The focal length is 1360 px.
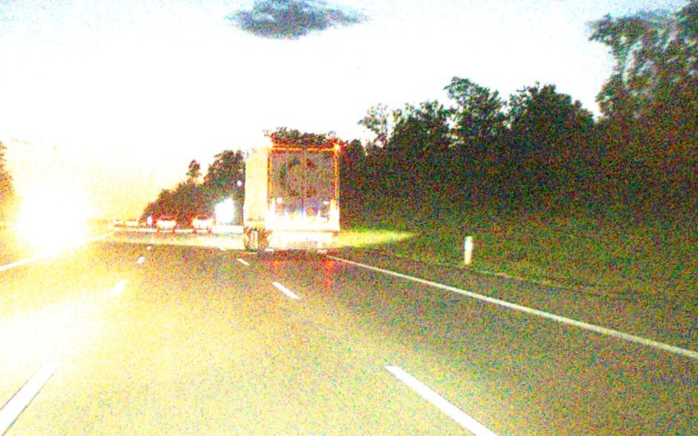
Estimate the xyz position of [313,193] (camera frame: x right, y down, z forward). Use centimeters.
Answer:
(-128, -81, 4817)

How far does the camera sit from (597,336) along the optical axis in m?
18.7

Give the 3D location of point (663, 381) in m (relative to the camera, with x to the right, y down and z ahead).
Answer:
(3.05, 1.52, 13.61)

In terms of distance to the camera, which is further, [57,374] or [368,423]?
[57,374]

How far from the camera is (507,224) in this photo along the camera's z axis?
59930mm

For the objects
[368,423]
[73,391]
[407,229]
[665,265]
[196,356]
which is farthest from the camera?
[407,229]

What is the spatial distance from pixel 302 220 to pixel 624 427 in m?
37.7

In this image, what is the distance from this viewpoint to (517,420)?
1075cm

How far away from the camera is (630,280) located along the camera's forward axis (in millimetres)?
34479

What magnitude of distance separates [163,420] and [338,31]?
3842 centimetres

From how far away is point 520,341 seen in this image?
17709mm

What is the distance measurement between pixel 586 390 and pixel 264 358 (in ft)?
12.2

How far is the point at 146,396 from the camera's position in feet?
38.1

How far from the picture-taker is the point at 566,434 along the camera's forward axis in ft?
33.0

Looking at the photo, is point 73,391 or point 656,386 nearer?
point 73,391

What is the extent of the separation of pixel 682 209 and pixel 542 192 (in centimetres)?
1792

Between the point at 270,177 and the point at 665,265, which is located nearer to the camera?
the point at 665,265

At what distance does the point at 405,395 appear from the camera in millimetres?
12086

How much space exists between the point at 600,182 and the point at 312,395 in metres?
46.4

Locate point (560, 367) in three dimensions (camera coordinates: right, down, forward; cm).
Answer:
(222, 151, 1464)

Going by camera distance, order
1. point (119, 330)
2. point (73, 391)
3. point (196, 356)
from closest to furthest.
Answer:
point (73, 391) < point (196, 356) < point (119, 330)

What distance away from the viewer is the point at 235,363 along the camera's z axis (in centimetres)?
1435

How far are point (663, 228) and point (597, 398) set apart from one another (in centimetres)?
2973
